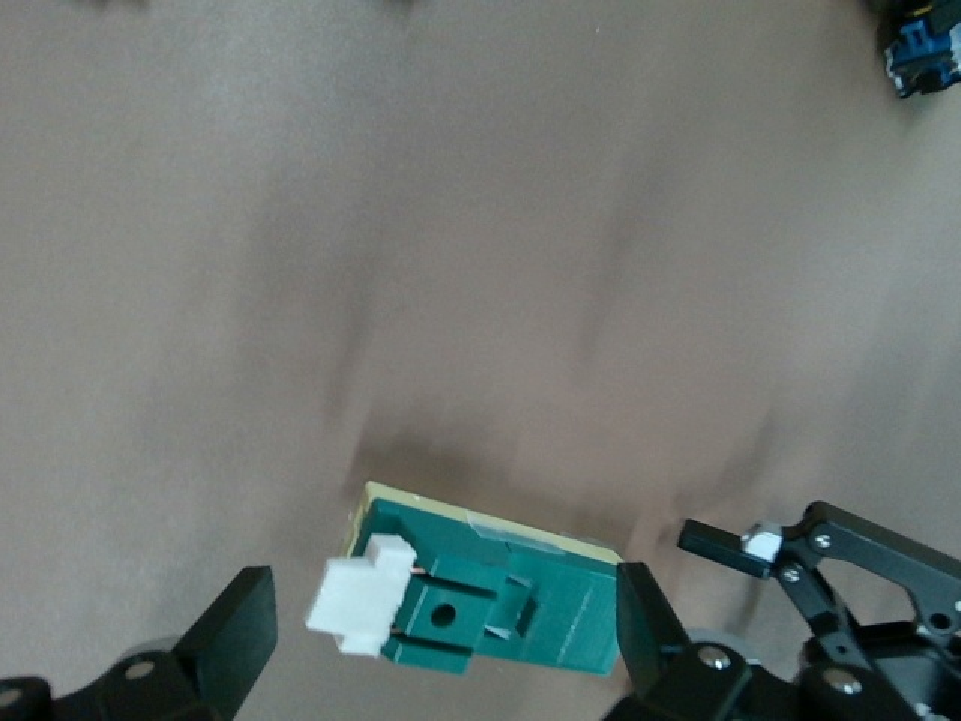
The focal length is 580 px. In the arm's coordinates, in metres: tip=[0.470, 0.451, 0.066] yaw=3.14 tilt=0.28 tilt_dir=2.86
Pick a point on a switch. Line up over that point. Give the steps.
Switch: pixel (505, 598)
Spot straight below the gripper: (413, 493)
Gap right in the image ≈ 0.030 m
Gap up in the image ≈ -0.039 m
Image right, in the arm's axes = (cos(yaw), sin(yaw)) = (cos(3.14), sin(3.14)) = (-1.000, 0.002)
Image up, in the arm's axes = (-sin(yaw), cos(yaw)) = (-0.002, -1.000)
Move = gap right × image right + gap up × image up = 0.030 × (-1.000, 0.002) + (-0.039) × (-0.002, -1.000) = (-0.030, 0.039) m
New position = tip + move = (0.470, 0.451) + (-0.030, 0.039) = (0.440, 0.490) m
Distance to move = √((-0.030)² + 0.039²) = 0.049 m
Already lined up (within 0.02 m)? 0.049 ≥ 0.02, so no
